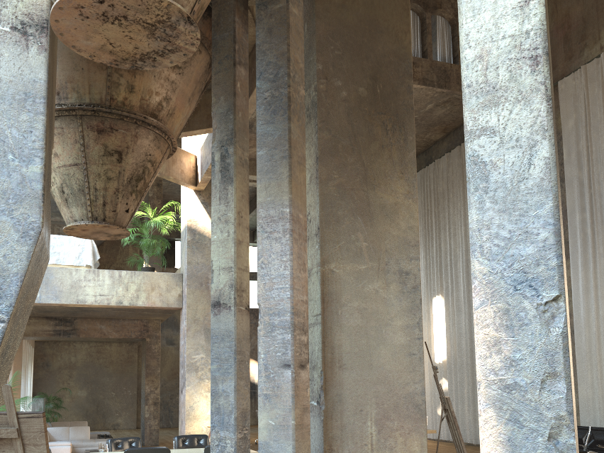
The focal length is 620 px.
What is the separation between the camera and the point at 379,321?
235 inches

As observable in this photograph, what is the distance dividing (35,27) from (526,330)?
4.71m

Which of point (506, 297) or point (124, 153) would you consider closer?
point (506, 297)

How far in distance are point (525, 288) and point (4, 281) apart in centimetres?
393

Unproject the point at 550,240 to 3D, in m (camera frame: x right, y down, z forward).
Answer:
(0.91, 0.05, 2.31)

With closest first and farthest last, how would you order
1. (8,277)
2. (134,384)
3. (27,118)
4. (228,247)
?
(8,277) → (27,118) → (228,247) → (134,384)

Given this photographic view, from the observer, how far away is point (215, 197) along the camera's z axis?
7048mm

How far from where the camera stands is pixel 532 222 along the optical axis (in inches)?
92.6

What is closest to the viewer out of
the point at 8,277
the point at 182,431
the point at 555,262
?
the point at 555,262

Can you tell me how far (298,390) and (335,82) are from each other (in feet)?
10.4

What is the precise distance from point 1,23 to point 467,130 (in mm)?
4255

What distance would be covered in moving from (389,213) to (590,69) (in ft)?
33.5

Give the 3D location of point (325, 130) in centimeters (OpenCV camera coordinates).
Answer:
(23, -93, 628)

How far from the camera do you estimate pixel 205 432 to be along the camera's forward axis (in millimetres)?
11693

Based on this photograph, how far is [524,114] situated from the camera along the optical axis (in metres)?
2.46

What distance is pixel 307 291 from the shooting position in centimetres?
518

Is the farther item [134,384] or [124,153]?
[134,384]

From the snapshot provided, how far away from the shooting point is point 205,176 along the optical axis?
12081 mm

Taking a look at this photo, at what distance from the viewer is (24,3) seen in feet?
17.5

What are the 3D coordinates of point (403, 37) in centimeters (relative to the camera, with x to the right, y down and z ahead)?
(106, -196, 688)

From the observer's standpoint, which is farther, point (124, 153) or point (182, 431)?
point (182, 431)

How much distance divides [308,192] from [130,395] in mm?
23152

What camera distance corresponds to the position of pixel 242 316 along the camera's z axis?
6.72 meters
